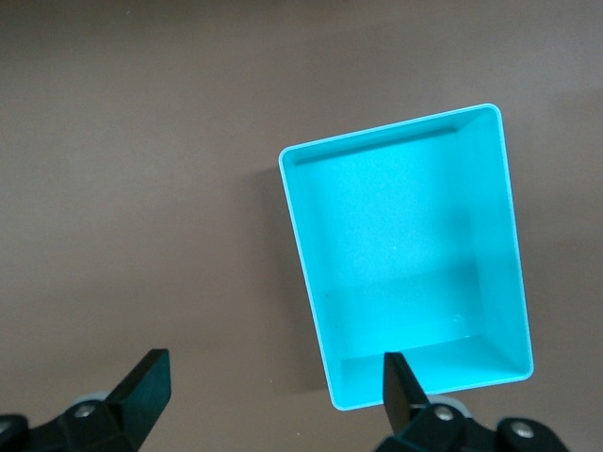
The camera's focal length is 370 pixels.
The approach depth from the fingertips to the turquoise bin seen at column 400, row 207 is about 34.4 cm.
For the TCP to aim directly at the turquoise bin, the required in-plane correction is 14.7 cm to the right and 4.7 cm up.
